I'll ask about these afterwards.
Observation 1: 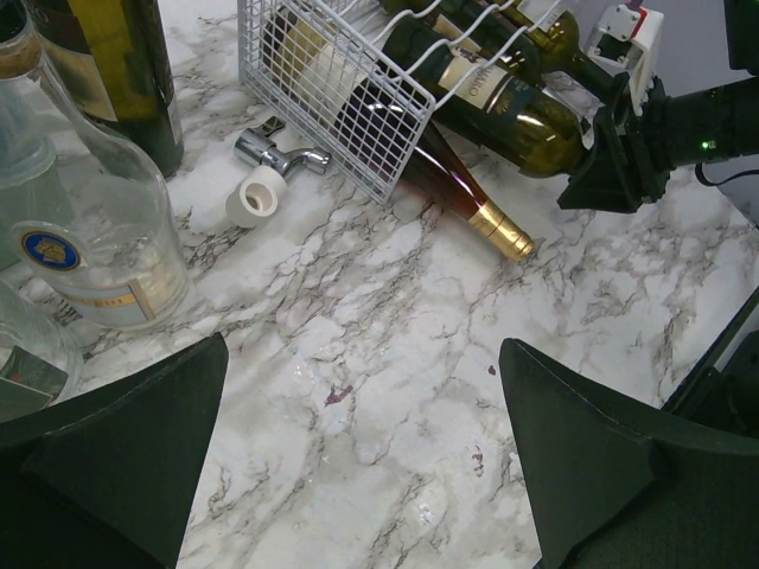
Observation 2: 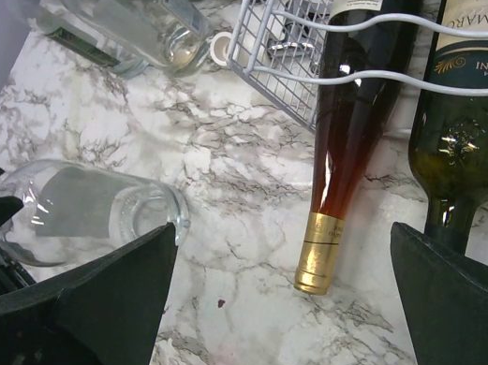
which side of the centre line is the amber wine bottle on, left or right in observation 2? Right.
